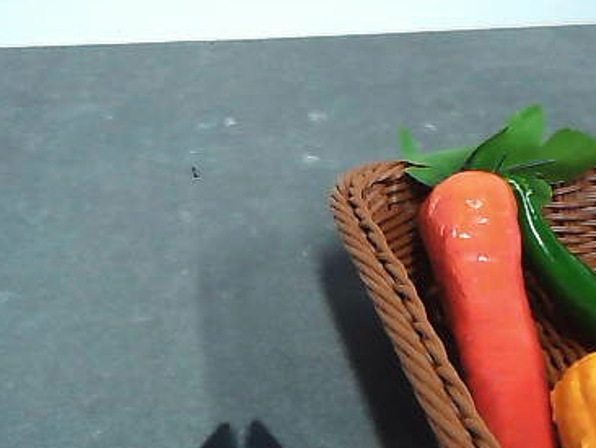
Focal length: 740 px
Question: Find the basket. Give the pixel, then the depth in cm.
Answer: (425, 364), 22.5 centimetres

Question: The point at (310, 114) is how far from the camera?
Answer: It's 56.7 centimetres away.

Question: Depth of the point at (134, 4) from the viewer?
Answer: Close to 69.3 centimetres.

Question: Give the pixel coordinates of a carrot.
Answer: (494, 315)

